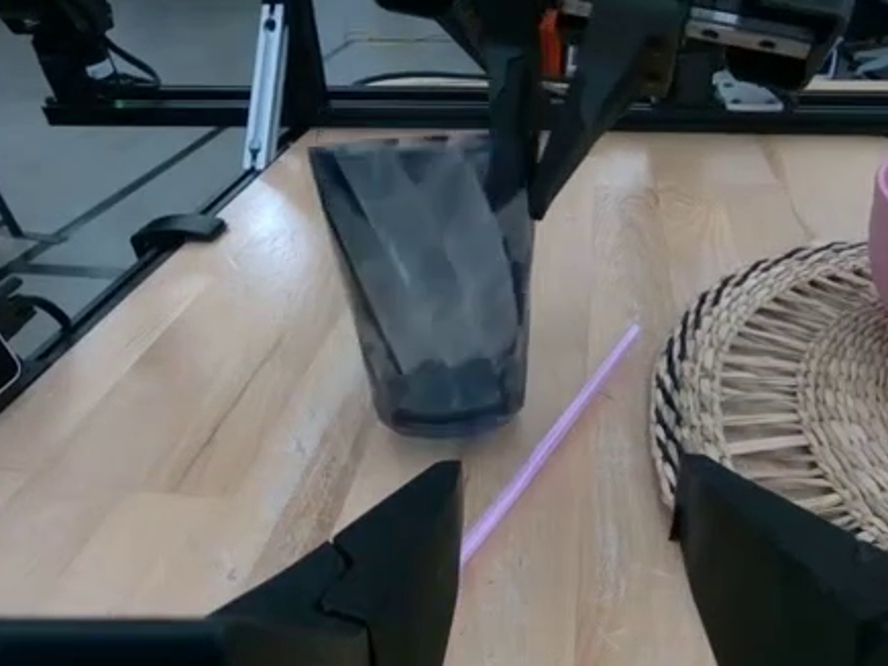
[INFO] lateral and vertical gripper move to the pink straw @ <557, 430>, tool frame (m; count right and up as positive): 0.014, -0.072
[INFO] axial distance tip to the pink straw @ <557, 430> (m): 0.168
